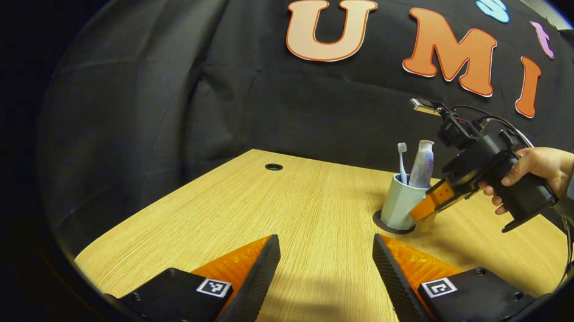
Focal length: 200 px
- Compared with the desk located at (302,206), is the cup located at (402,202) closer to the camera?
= Yep
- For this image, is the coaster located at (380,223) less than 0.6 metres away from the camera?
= Yep
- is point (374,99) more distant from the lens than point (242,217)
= Yep
